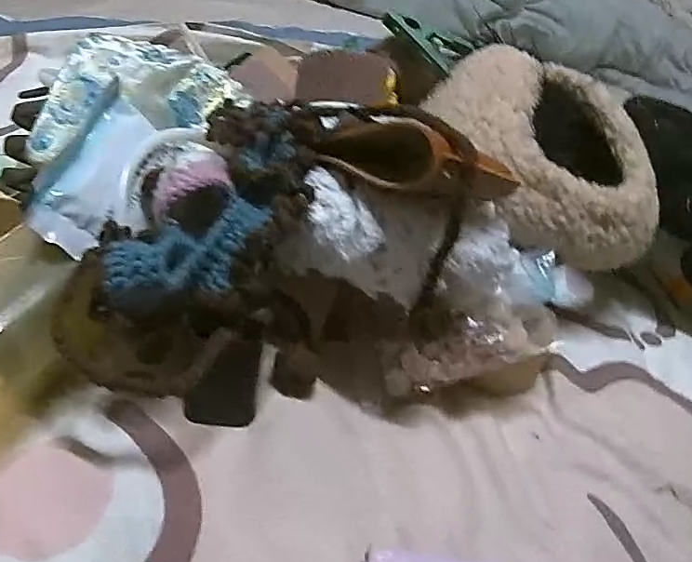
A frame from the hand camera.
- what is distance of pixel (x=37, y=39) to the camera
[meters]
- about 0.346 m
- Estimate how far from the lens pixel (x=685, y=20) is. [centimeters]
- about 71.8 cm
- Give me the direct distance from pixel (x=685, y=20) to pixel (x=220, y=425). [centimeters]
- about 90.3 cm
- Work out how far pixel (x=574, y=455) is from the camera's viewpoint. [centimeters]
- about 20.1 cm
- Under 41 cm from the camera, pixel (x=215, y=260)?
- yes
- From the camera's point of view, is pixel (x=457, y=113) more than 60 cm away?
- no
